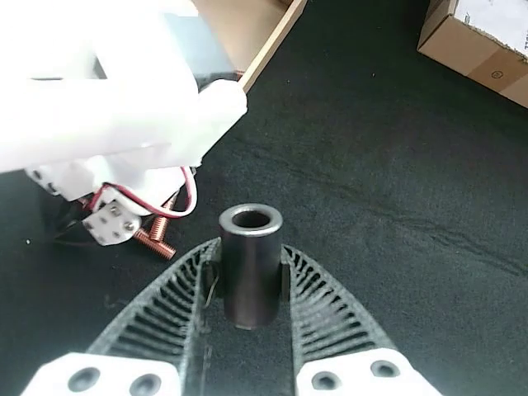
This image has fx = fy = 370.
(1) The dark sleeve and the loose threaded bolt: which is further from the camera? Answer in a sentence.
Solution: As for the dark sleeve and the loose threaded bolt, the farther away is the loose threaded bolt.
(2) What is the longest measurement of the dark sleeve, in millimeters? Answer in a sentence.
Solution: Along its longest axis, the dark sleeve measures 43 millimeters.
(3) Based on this photo, what's the distance between the loose threaded bolt at (157,237) and the dark sleeve at (249,239), in millimeters? Answer in a sentence.
Solution: The Euclidean distance from the loose threaded bolt to the dark sleeve measures 187 millimeters.
(4) Give me the width of the dark sleeve, please. Report lengths in millimeters. Answer in a sentence.
Solution: The dark sleeve is approximately 20 millimeters in width.
